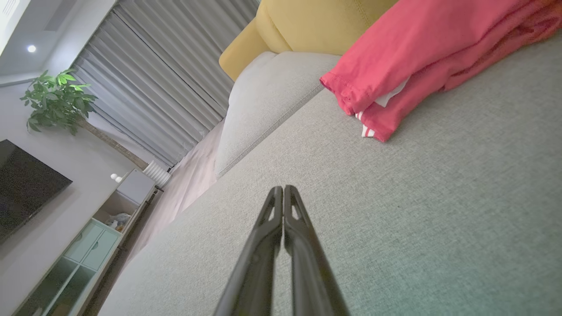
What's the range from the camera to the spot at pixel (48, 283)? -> The depth is 156.9 centimeters.
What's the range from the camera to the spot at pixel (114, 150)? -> The depth is 321.6 centimeters.
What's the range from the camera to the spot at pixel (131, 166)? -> The depth is 330.0 centimeters.
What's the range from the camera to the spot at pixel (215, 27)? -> The depth is 315.5 centimeters.
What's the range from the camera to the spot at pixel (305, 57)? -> The depth is 81.4 centimeters.
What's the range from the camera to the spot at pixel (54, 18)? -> The depth is 256.4 centimeters.
